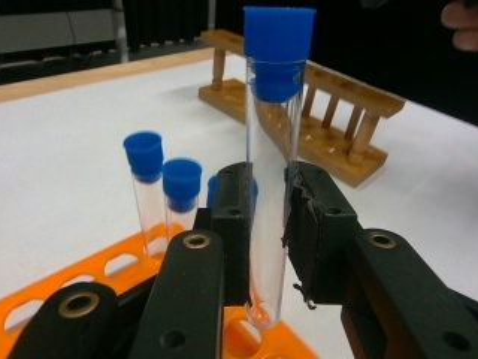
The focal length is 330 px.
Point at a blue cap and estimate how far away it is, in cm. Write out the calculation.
Pixel: (179, 169)
Opposite edges: (182, 159), (182, 211)
Size in pixels = 211 − 159 = 52 px
Physical size ≈ 2.2 cm
Depth = focal length × physical size ÷ size in pixels = 330 × 2.2 ÷ 52 = 14.0 cm
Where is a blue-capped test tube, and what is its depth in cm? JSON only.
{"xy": [142, 144], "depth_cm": 14.0}
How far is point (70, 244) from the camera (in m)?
0.234
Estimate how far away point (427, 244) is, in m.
0.273
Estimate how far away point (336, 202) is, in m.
0.079
